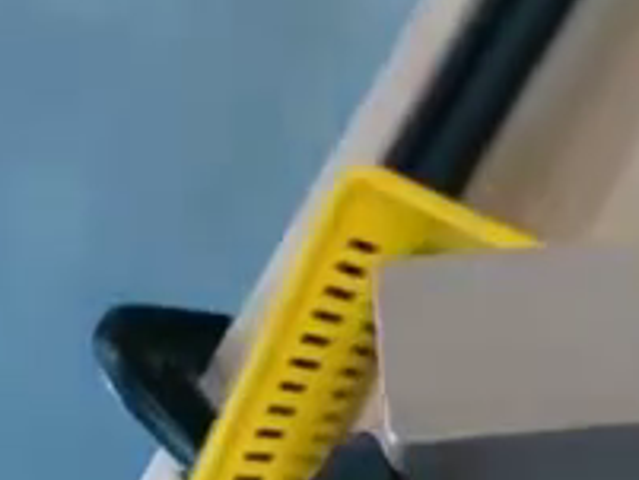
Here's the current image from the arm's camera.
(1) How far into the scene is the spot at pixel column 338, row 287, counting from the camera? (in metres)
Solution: about 0.277 m
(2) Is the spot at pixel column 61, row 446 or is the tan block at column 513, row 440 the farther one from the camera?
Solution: the spot at pixel column 61, row 446
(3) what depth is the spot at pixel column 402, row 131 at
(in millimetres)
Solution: about 301 mm
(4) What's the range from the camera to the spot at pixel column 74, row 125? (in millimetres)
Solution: about 1503 mm
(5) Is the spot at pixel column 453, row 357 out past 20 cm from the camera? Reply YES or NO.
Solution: NO
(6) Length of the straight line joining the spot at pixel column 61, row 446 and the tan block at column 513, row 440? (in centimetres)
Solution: about 140.1 cm
